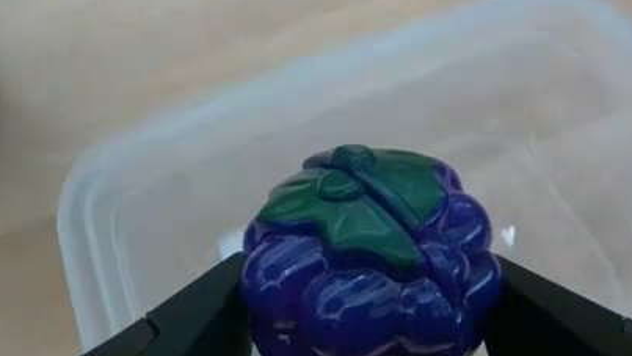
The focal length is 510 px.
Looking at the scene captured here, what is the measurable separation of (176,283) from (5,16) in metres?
0.147

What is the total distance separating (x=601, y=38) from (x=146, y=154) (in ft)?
0.643

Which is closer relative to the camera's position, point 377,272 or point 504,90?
point 377,272

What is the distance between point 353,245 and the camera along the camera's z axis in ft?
0.254

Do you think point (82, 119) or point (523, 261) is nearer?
point (523, 261)

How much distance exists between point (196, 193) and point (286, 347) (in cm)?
11.5

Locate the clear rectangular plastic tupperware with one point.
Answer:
(604,141)

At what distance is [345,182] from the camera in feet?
0.283

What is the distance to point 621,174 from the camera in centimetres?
18.8

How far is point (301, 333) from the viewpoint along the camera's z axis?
77 millimetres

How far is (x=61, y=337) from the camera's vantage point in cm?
16.3

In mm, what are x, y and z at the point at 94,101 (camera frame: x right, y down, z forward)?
(-88, -30, 204)

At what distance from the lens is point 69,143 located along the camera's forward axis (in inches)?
7.70

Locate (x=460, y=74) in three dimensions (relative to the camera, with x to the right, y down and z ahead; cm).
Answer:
(6.0, -4.3, 20.9)

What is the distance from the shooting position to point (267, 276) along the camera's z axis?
8.1cm

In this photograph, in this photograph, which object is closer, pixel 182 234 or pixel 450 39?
pixel 182 234

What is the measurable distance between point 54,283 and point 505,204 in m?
0.160

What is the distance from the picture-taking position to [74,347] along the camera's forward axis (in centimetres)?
16.2
